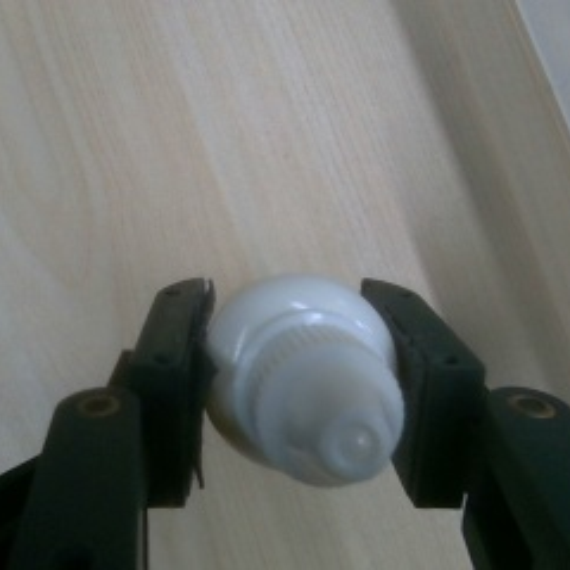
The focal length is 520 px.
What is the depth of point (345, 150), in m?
0.150
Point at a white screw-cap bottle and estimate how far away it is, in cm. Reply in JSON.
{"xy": [302, 381], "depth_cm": 7.2}
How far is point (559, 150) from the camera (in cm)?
15.2
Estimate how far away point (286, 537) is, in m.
0.146
